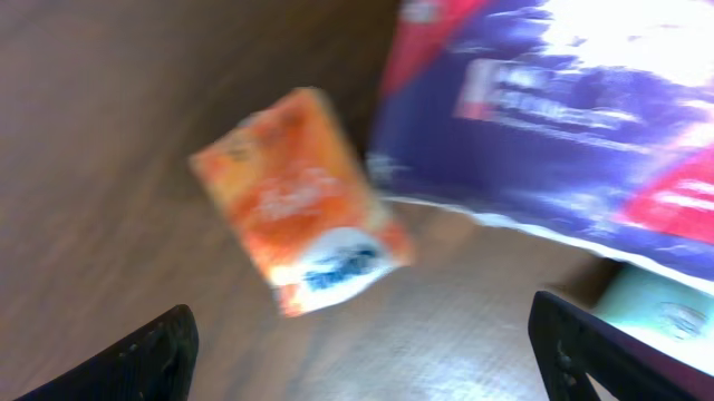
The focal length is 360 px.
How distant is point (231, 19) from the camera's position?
0.16 meters

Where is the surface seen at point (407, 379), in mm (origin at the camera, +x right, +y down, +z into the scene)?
(24, 81, 161)

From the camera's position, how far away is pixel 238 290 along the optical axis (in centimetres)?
16.2

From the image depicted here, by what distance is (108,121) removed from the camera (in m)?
0.16

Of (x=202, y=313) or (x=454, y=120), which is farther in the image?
(x=202, y=313)

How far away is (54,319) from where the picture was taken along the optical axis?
0.539ft

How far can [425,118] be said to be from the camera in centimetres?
10.4

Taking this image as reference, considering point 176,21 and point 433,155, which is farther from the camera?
point 176,21

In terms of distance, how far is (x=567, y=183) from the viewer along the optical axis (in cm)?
9.8

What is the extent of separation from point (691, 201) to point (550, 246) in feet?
0.21

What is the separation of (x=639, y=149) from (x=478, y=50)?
0.163 feet

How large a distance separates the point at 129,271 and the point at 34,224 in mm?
49

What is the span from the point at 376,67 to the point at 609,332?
0.413 feet

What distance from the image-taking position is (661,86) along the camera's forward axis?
93mm

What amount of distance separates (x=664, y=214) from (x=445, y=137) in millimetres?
62

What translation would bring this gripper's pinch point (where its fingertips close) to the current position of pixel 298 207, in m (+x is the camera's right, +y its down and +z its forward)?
(-0.020, -0.032, 0.035)

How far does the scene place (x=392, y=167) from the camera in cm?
11.1

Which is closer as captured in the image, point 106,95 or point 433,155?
point 433,155

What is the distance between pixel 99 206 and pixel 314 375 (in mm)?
123

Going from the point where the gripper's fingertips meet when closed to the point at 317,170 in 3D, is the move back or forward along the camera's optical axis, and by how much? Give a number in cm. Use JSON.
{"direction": "forward", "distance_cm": 3.3}

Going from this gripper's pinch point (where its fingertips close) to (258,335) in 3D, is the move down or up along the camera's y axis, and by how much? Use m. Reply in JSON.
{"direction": "down", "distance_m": 0.027}

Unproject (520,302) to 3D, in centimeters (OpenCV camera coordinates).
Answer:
(7.3, 4.6, 15.8)

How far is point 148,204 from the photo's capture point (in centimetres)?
16.1

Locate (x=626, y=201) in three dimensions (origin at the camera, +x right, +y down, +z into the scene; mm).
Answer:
(74, 1, 97)

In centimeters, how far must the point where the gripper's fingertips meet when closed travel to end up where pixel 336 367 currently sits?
7.9
